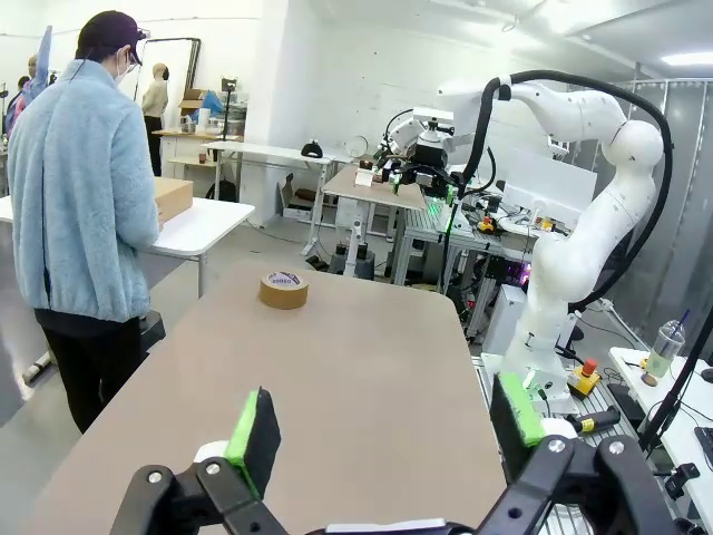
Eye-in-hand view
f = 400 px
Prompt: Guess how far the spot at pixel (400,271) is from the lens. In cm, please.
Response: Close to 248.8 cm.

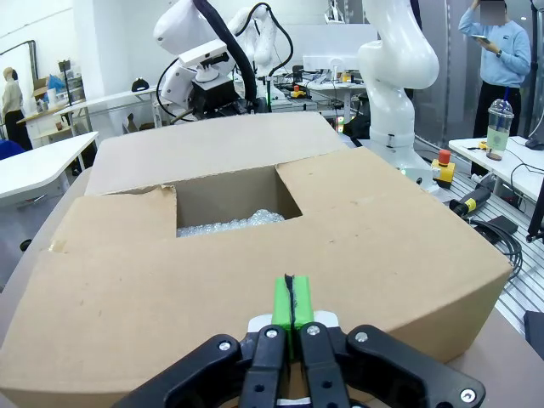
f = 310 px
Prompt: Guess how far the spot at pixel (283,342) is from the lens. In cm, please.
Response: Close to 9.6 cm.

